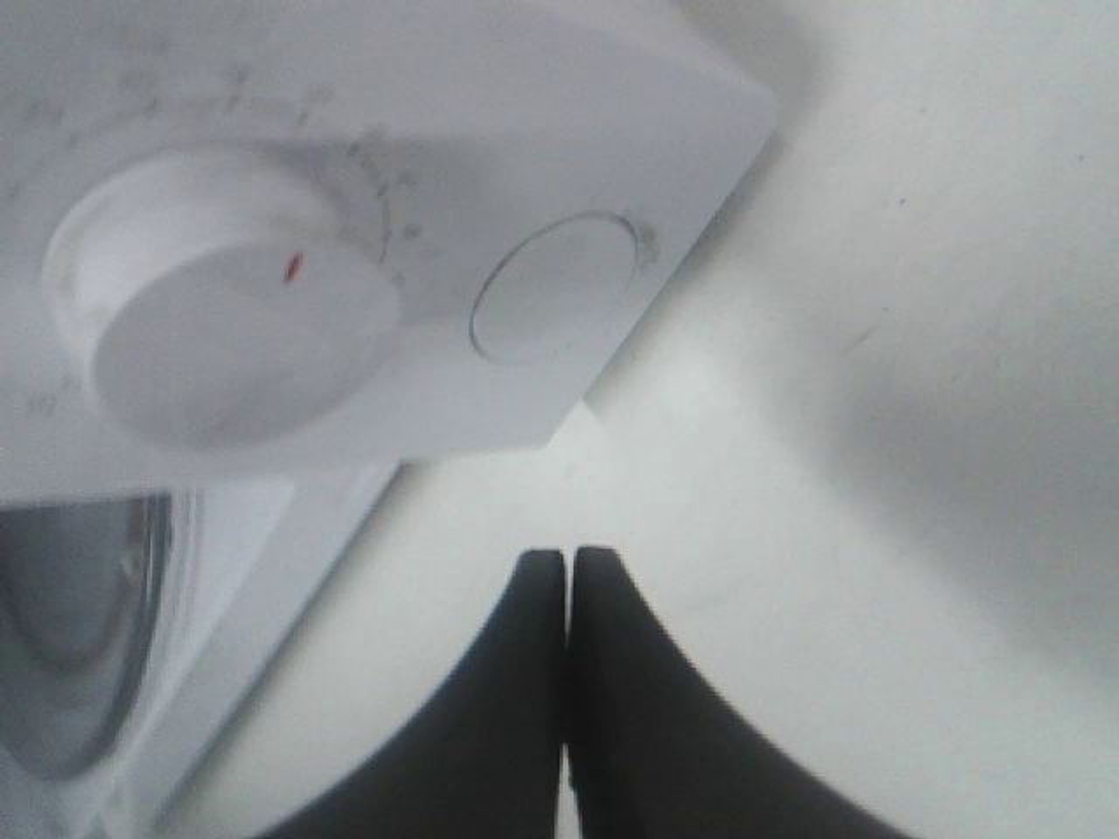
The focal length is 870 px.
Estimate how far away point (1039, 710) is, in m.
0.145
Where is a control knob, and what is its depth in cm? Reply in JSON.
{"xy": [229, 334], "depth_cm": 9.9}
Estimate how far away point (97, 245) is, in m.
0.093
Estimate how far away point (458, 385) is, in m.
0.162
